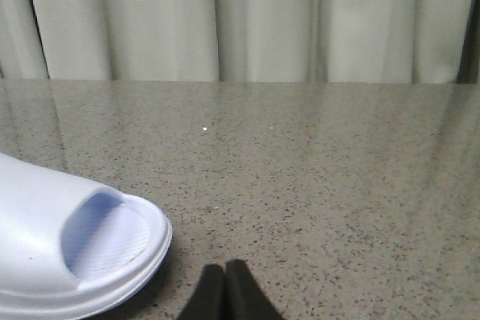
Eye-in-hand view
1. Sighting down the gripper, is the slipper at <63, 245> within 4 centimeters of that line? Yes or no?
No.
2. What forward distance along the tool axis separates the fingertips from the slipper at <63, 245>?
7.5 centimeters.
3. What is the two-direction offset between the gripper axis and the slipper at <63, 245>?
Left: 8.0 centimeters and down: 2.6 centimeters.
